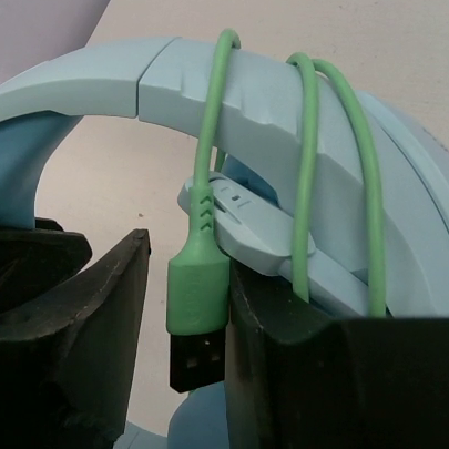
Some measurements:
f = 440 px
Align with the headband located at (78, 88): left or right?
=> Should be left.
